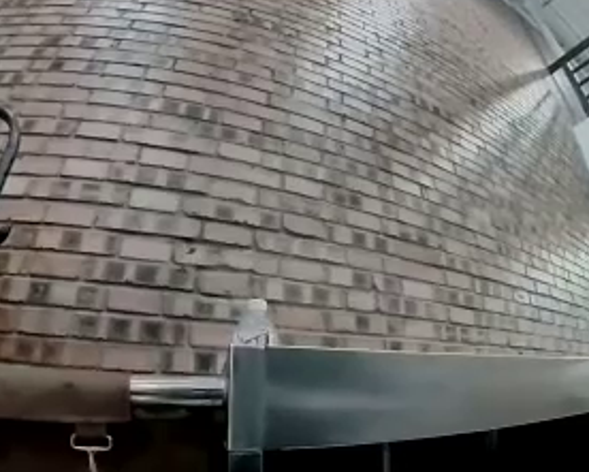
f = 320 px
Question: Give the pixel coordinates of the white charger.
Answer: not in the image

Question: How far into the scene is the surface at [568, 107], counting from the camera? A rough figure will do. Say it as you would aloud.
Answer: two hundred sixty-six centimetres

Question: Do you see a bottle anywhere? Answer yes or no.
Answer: yes

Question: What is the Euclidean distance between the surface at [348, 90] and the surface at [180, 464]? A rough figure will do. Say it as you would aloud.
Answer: one hundred twenty-six centimetres

